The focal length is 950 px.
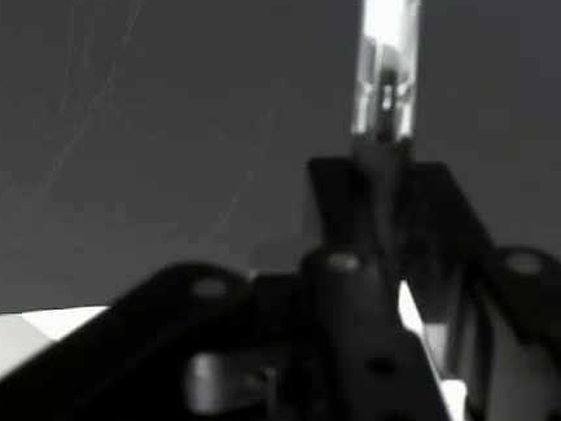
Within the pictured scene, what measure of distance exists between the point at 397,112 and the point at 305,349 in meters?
0.058

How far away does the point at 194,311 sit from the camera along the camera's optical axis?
0.382ft

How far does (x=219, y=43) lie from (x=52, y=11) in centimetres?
8.7

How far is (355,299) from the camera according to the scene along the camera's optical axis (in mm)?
121

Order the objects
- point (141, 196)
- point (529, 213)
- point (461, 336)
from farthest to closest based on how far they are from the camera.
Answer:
point (141, 196)
point (529, 213)
point (461, 336)

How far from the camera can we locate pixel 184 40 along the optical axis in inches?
17.60

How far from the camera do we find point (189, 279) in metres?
0.122

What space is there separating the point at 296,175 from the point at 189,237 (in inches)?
4.85

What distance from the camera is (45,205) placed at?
0.634 metres

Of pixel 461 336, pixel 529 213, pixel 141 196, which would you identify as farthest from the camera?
pixel 141 196

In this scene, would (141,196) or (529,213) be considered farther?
(141,196)

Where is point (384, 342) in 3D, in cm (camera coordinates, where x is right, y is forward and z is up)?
(1.1, 10.6, -1.4)

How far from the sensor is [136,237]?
636mm

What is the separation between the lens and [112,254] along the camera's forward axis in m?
0.670

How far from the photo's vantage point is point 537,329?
11.2cm

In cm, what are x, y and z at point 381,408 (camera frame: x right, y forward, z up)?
(1.0, 9.5, -1.9)

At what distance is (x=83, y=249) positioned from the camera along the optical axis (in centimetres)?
67.6

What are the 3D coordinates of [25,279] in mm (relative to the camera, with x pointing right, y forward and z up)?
(-203, 751, -54)

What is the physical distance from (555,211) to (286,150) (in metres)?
0.136

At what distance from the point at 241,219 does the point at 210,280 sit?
17.91 inches

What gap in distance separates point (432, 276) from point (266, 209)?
0.404m
